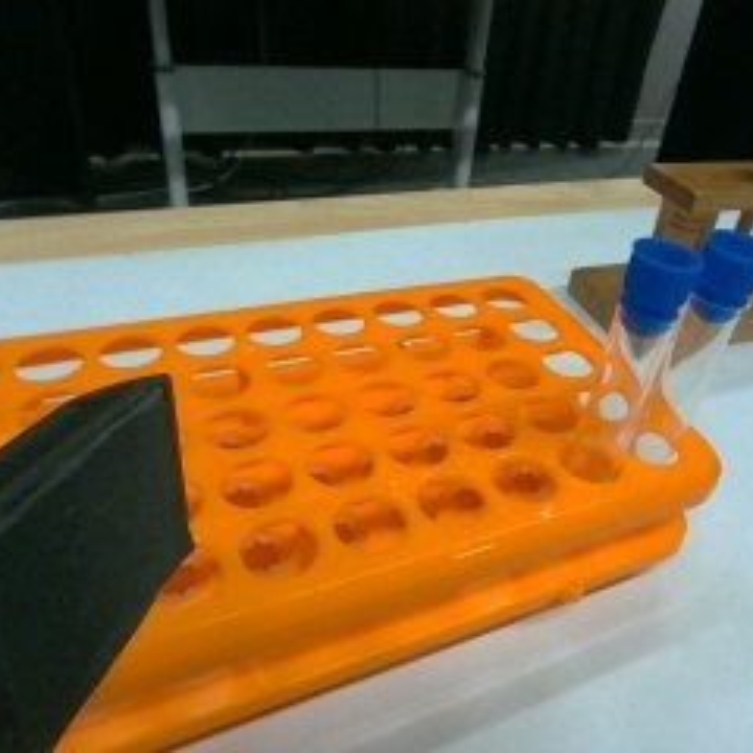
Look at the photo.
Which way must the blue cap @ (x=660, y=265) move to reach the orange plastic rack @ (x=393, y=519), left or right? left
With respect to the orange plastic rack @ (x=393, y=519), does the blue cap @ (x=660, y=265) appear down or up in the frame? up
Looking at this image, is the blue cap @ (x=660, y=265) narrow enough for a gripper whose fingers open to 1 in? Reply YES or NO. YES
